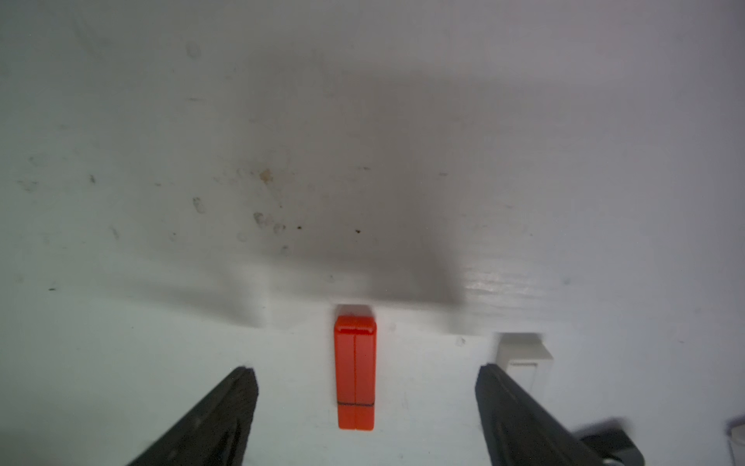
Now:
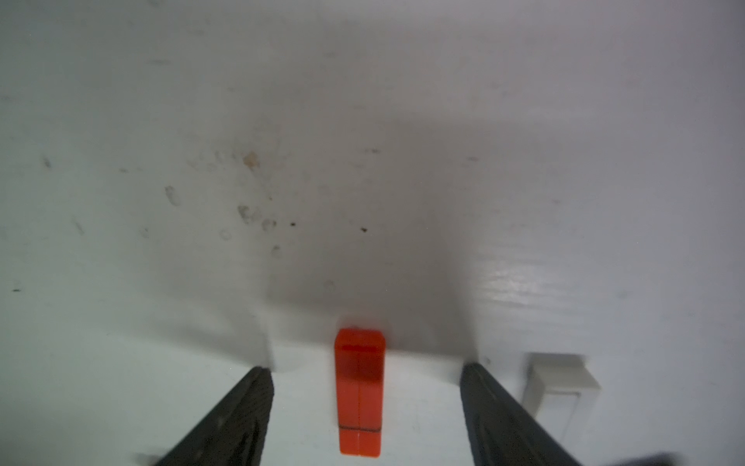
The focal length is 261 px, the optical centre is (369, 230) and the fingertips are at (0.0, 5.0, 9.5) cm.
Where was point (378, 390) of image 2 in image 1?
[372, 368]
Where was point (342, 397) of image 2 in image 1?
[339, 376]
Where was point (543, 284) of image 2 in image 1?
[505, 274]
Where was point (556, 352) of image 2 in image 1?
[519, 331]
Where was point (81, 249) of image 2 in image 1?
[115, 251]
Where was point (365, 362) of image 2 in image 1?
[360, 343]
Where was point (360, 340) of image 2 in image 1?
[356, 325]
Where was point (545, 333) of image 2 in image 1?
[508, 315]
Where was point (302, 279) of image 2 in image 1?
[305, 273]
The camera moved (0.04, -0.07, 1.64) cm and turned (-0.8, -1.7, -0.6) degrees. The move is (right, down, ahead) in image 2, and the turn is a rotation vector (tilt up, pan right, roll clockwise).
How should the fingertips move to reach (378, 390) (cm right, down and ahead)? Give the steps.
Match in image 1: (372, 368)
Lens distortion: small
With the camera's turn undone = (372, 368) rotated by (0.8, 1.7, 0.6) degrees = (378, 364)
Parallax in y = 364 - 390 = -26 px
Pixels from centre = 364 - 230 = 134 px
Depth = (focal length * move down - pixels from centre * move ahead) / parallax = (261 * (-0.07) - 134 * 1.64) / (-26) = (-18.27 - 219.76) / (-26) = -238.03 / (-26) = 9.2 cm
Right of the camera: about 0.3 cm
Down from the camera: about 5.3 cm
Offset = (right, down, depth) - fingertips = (0.3, 5.3, 9.2) - (0.0, 5.0, 9.5) = (0.3, 0.3, -0.3) cm
Would closing now pinch that exact spot? yes
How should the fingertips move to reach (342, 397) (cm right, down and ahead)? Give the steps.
Match in image 1: (339, 376)
Lens distortion: small
With the camera's turn undone = (339, 376) rotated by (0.8, 1.7, 0.6) degrees = (346, 371)
Parallax in y = 371 - 397 = -26 px
Pixels from centre = 371 - 230 = 141 px
Depth = (focal length * move down - pixels from centre * move ahead) / parallax = (261 * (-0.07) - 141 * 1.64) / (-26) = (-18.27 - 231.24) / (-26) = -249.51 / (-26) = 9.6 cm
Right of the camera: about -1.0 cm
Down from the camera: about 5.8 cm
Offset = (right, down, depth) - fingertips = (-1.0, 5.8, 9.6) - (0.0, 5.0, 9.5) = (-1.0, 0.8, 0.1) cm
Would closing now pinch that exact spot? yes
